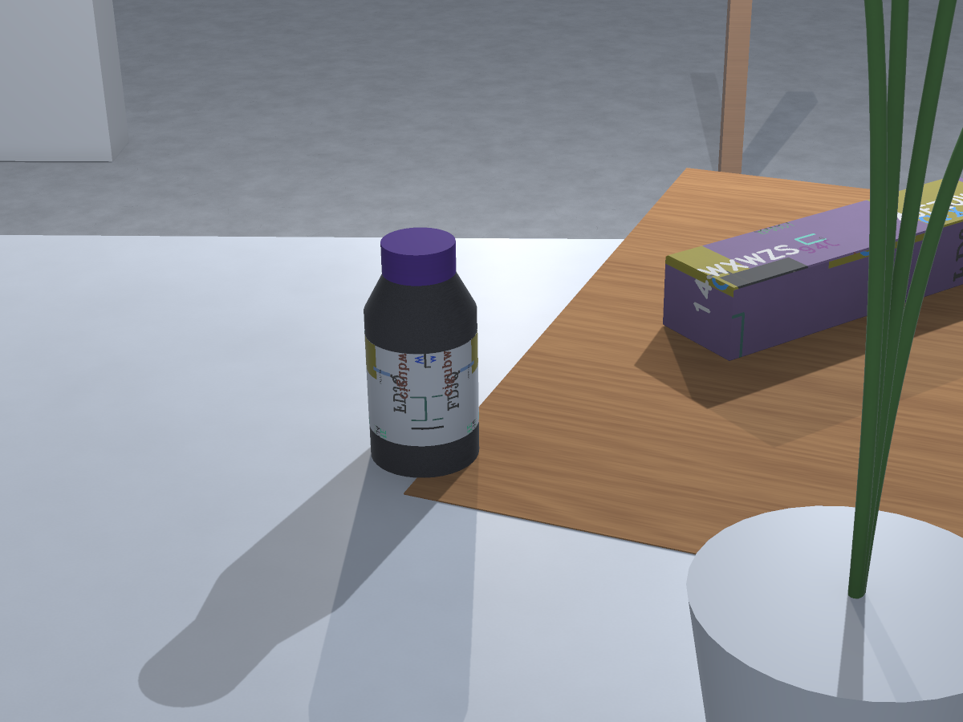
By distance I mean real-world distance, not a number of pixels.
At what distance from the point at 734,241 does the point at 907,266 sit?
1.269 ft

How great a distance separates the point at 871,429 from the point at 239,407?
36.8 cm

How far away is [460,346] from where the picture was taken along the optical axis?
24.34 inches

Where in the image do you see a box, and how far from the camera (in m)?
(794, 277), 0.733 m

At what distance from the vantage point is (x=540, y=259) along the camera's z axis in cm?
84.8

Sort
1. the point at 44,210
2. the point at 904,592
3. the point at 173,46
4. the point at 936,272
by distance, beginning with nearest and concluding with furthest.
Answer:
the point at 904,592 → the point at 936,272 → the point at 44,210 → the point at 173,46

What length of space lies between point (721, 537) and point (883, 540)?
0.151ft

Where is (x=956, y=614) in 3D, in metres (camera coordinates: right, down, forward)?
(0.126, 0.067, 0.410)

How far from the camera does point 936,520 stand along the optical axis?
0.603 meters

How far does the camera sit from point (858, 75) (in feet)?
12.483

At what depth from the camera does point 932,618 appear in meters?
0.408

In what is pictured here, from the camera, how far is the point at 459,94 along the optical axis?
3709mm

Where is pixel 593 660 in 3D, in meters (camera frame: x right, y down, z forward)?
(0.038, 0.102, 0.527)

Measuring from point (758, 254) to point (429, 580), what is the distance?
270 millimetres

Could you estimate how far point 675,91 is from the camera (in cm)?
370.9

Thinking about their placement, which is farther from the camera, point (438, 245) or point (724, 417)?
point (724, 417)

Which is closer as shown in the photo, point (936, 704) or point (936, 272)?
point (936, 704)

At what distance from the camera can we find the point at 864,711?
1.247 ft
